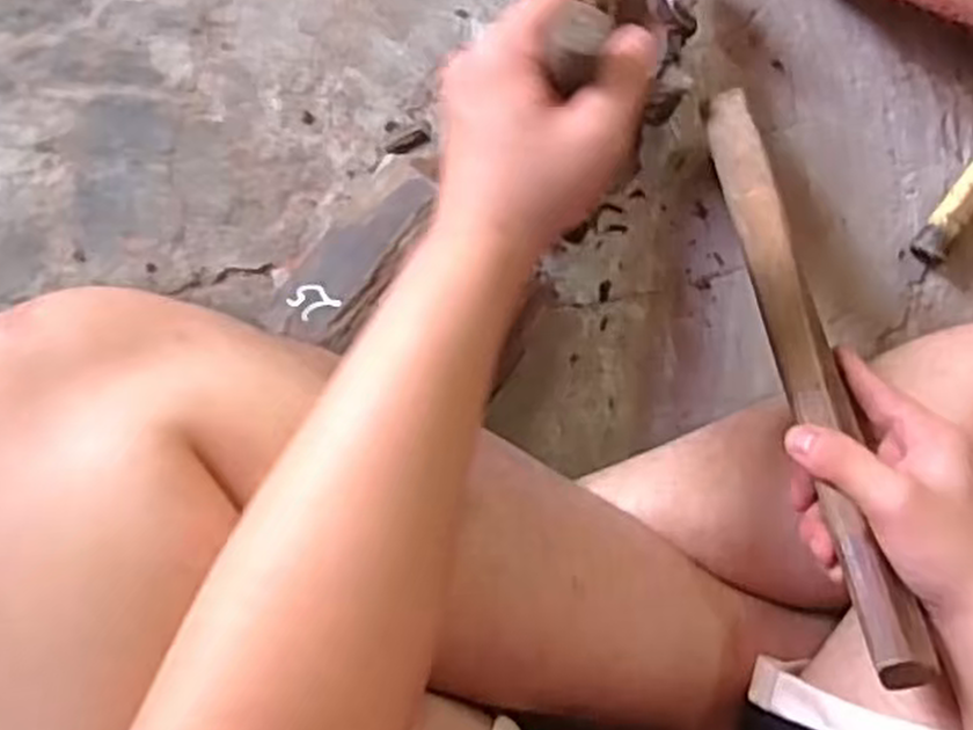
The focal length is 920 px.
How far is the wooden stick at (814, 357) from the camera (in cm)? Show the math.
Opposite edges: (716, 96), (916, 689)
Real size ≈ 32.1 cm
Size in pixels = √((916 − 716)² + (689 − 96)²) = 626 px
Distance = focal length × real size ÷ size in pixels = 920 × 32.1 ÷ 626 = 47.2 cm
